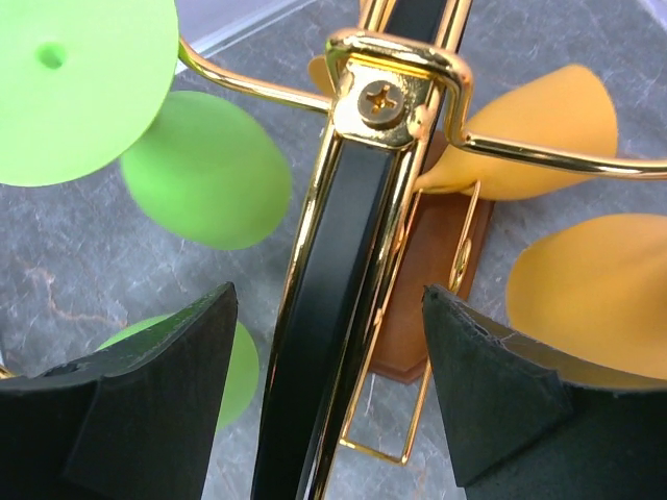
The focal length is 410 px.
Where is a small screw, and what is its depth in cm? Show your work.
Location: (380, 106)
Edge pixels: (380, 80), (380, 128)
Size in the image = 128 − 80 = 48 px
Physical size ≈ 1.3 cm
Distance from the camera = focal length × physical size / size in the image = 410 × 1.3 / 48 = 11.1 cm
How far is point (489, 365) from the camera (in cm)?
8.8
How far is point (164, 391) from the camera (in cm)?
8.5
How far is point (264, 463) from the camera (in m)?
0.119
